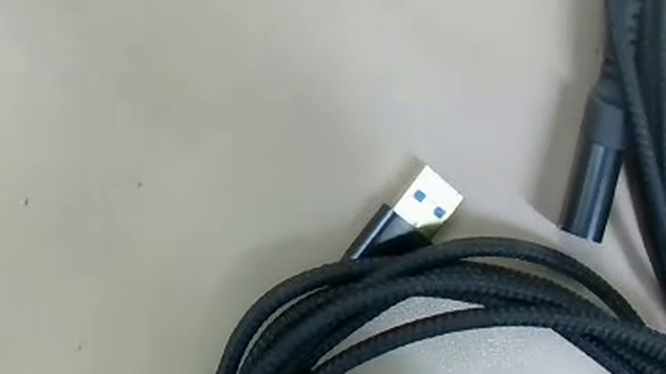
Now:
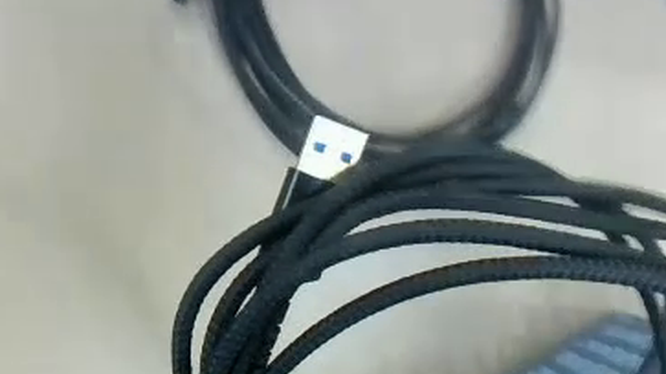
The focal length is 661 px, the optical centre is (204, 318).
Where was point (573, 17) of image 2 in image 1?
out of view
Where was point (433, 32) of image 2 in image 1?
out of view
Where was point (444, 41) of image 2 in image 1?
out of view
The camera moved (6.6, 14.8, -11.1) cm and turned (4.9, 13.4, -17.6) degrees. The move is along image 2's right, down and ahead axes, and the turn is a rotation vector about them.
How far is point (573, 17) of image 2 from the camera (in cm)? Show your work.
Same point in image 1: out of view, so can't triangulate
Depth ~ 26.8 cm
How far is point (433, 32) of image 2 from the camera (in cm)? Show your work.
Same point in image 1: out of view, so can't triangulate
Depth ~ 26.8 cm
